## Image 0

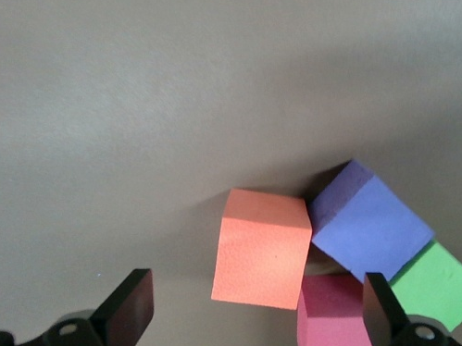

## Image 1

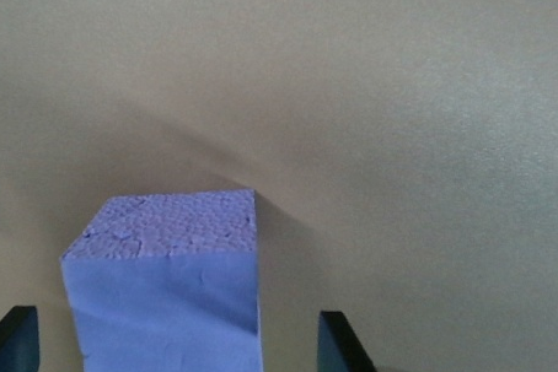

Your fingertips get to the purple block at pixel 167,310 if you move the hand 0.3 cm to the left, 1.5 cm up and 1.4 cm back.
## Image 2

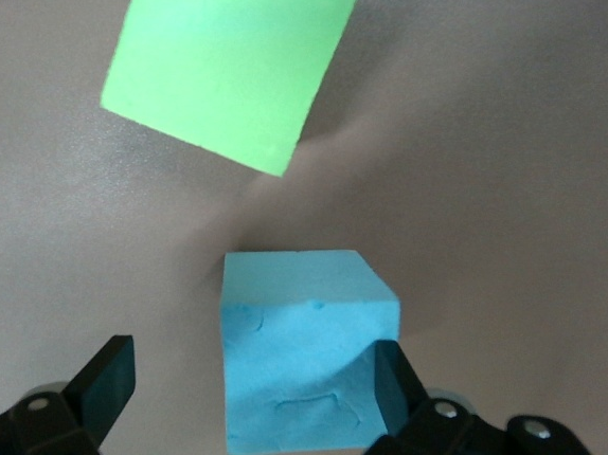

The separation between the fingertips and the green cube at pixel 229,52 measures 11.6 cm.
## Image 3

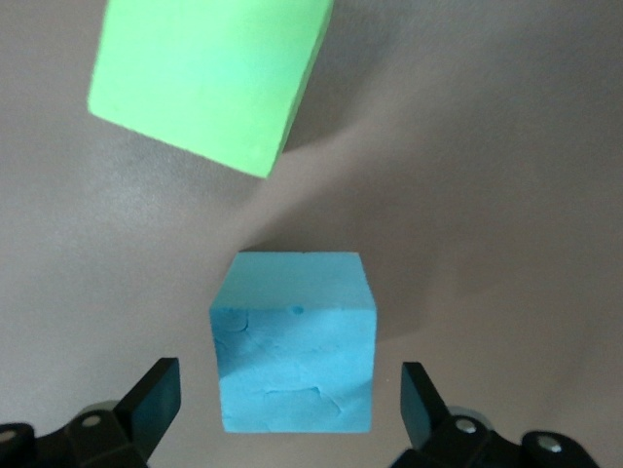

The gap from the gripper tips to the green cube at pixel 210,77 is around 12.4 cm.
